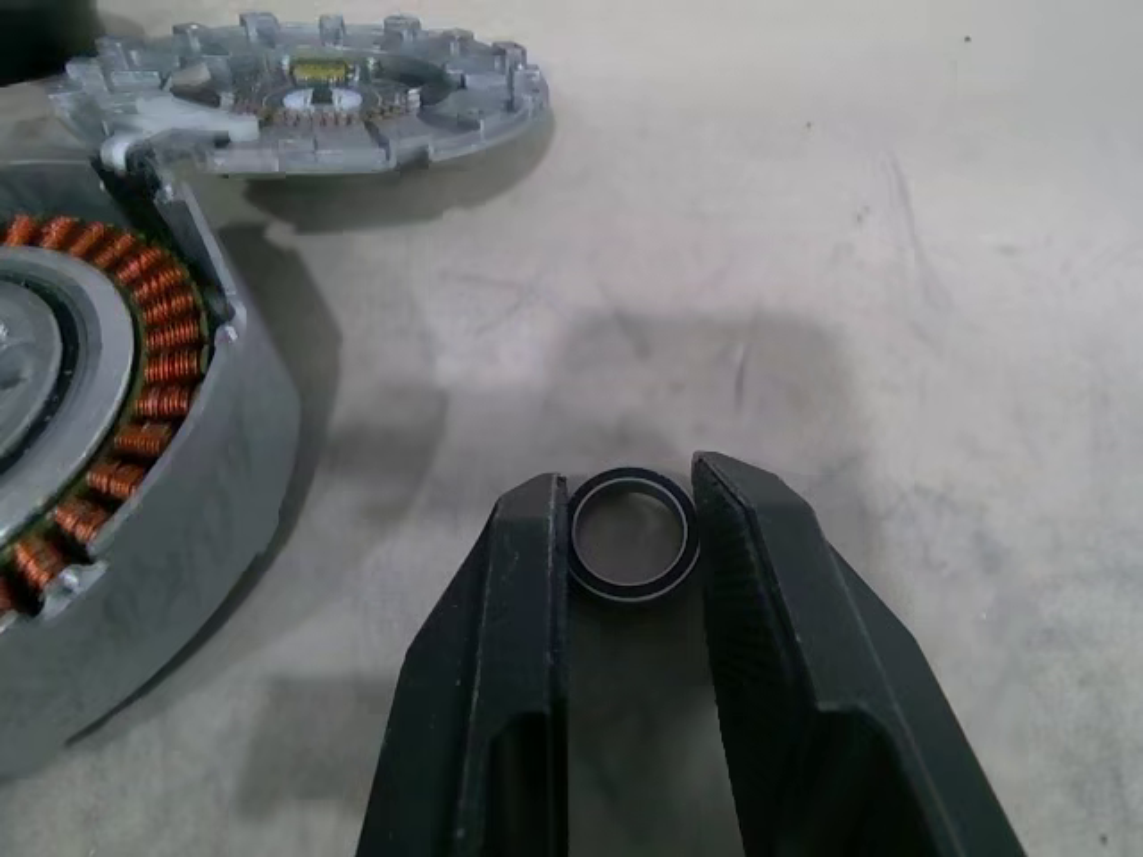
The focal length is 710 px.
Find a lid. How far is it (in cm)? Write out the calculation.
Pixel: (263, 97)
Endpoints: (52, 93), (547, 93)
Span in pixels = 547 − 52 = 495 px
Real span ≈ 9.9 cm
Distance from the camera = focal length × real span / span in pixels = 710 × 9.9 / 495 = 14.2 cm
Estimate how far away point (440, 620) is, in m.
0.069
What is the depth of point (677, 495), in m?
0.099
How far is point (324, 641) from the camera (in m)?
0.097
